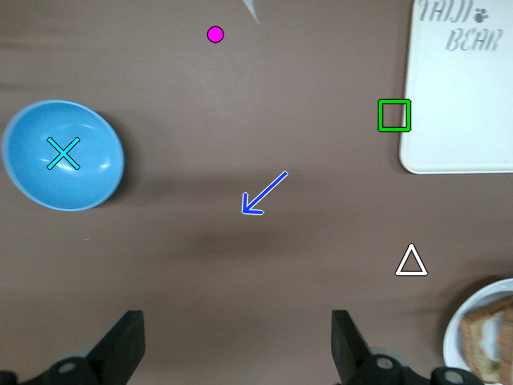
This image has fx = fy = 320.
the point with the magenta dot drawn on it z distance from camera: 423 mm
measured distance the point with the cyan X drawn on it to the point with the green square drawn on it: 468 mm
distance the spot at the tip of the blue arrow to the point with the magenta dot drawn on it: 248 mm
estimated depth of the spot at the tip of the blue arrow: 475 mm
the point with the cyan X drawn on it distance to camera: 422 mm
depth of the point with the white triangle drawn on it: 520 mm
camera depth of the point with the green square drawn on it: 468 mm
